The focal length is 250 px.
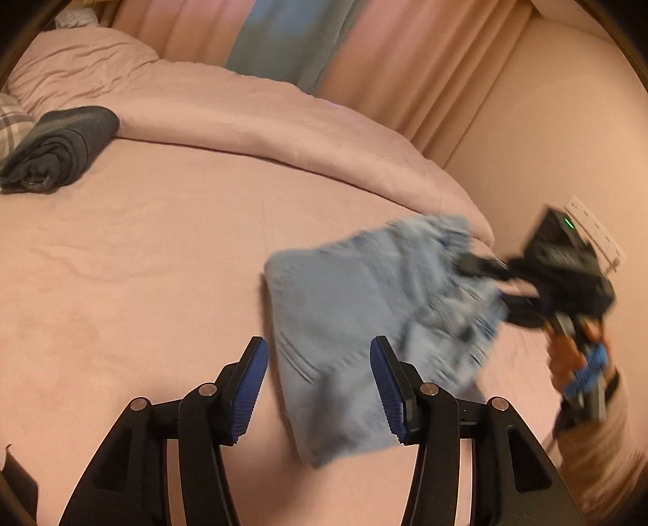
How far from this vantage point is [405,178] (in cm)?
57.5

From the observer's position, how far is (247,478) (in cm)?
12.3

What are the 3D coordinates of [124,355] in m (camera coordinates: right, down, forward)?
(-0.151, 0.063, 0.140)

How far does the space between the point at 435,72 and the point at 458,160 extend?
1.784ft

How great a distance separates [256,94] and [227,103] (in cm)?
29.1

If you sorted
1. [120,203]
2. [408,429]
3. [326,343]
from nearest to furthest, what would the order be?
[408,429], [326,343], [120,203]

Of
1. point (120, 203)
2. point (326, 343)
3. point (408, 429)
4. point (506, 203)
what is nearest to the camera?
point (408, 429)

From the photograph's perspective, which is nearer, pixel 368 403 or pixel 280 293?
pixel 368 403

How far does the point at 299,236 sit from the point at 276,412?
228 mm

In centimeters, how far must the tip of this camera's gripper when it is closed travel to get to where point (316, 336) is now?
5.9

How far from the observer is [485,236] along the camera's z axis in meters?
0.741

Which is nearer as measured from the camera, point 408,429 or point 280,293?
point 408,429

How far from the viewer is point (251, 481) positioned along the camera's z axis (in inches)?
4.83

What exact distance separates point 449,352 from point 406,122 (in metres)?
1.340

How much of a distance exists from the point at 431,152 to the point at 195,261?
4.821 feet

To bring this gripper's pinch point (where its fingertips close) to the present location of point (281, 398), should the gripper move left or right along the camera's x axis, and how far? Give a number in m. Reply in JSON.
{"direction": "left", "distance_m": 0.032}

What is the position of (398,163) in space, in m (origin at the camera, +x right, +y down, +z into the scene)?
(0.209, -0.297, 0.608)

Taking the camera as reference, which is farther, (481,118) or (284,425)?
(481,118)

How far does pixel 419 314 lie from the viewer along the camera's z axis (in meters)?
0.186

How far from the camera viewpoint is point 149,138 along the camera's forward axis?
337mm

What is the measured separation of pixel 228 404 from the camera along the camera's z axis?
0.224 ft

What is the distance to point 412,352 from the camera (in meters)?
0.172

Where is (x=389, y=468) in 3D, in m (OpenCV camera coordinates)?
(0.060, 0.171, 0.164)

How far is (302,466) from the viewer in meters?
0.145

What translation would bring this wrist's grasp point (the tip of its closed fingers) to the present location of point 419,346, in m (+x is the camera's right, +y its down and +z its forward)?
(0.075, 0.021, 0.043)

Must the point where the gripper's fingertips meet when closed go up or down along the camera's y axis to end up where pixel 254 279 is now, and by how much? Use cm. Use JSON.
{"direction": "up", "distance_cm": 2.8}

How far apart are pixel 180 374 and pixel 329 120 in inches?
32.03
